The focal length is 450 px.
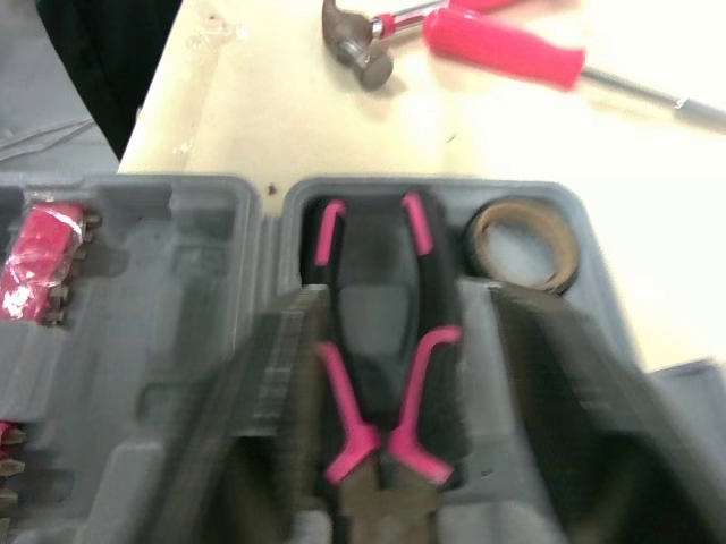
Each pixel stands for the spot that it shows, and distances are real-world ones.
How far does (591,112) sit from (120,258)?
22.7cm

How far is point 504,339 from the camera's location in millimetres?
92

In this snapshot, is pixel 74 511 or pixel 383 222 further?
pixel 383 222

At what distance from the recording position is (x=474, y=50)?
0.227 meters

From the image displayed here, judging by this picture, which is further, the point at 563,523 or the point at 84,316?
the point at 84,316

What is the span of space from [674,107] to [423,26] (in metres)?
0.139

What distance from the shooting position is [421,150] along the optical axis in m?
0.203

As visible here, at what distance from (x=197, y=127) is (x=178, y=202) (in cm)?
6.0

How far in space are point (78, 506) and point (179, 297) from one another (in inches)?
2.62

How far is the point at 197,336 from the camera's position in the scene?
0.489 feet

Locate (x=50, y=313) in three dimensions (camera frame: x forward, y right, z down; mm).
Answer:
(142, -100, 13)

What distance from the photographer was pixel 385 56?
210 millimetres

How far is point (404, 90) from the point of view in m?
0.221

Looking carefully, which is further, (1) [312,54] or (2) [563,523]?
(1) [312,54]

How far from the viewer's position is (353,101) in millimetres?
214

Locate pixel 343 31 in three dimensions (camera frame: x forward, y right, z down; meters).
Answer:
(0.219, -0.010, -0.119)

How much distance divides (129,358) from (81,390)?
0.053 feet

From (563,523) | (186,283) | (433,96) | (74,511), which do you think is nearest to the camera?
(563,523)

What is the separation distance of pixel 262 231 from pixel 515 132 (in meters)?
0.136

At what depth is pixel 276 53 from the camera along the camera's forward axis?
0.742 ft

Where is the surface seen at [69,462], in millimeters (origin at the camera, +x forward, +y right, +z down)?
(130, -86, 55)

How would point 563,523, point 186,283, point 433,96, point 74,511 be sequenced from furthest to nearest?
point 433,96 → point 186,283 → point 74,511 → point 563,523

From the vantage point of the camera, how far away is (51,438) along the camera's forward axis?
13.2cm
